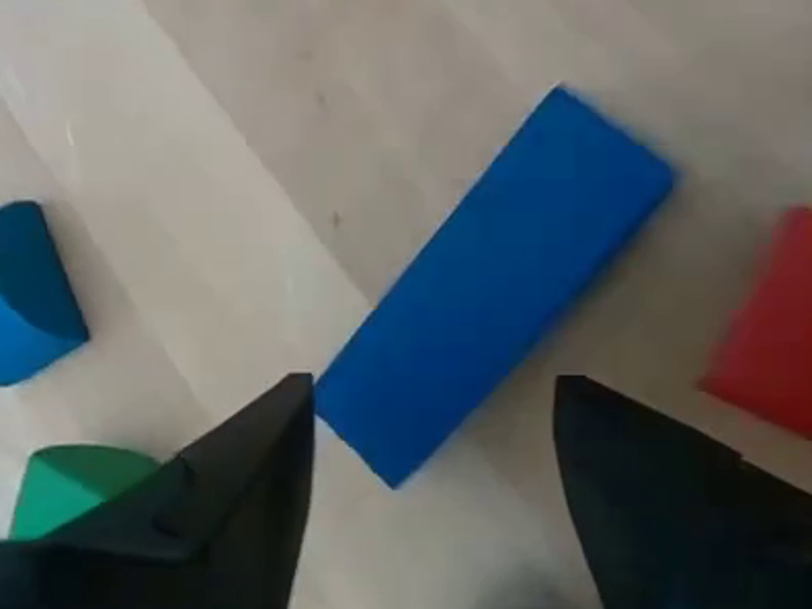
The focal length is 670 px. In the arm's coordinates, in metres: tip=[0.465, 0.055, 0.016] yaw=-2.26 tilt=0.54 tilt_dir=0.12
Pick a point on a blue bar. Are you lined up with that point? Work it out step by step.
Blue bar: at (501, 286)
Going straight down, the gripper lands at: (449, 405)
Gap right in the image ≈ 0.010 m
Gap up in the image ≈ 0.020 m
Image right, in the arm's axes = (cos(yaw), sin(yaw)) = (cos(-2.26), sin(-2.26)) = (-0.636, -0.772)
Image up, in the arm's axes = (-sin(yaw), cos(yaw)) = (0.772, -0.636)
Move = gap right × image right + gap up × image up = 0.010 × (-0.636, -0.772) + 0.020 × (0.772, -0.636) = (0.009, -0.020) m
Goal = tip + move = (0.465, 0.055) + (0.009, -0.020) = (0.474, 0.035) m
Distance to move = √(0.009² + (-0.020)²) = 0.022 m
Lined up (within 0.02 m)? 0.022 ≥ 0.02, so no
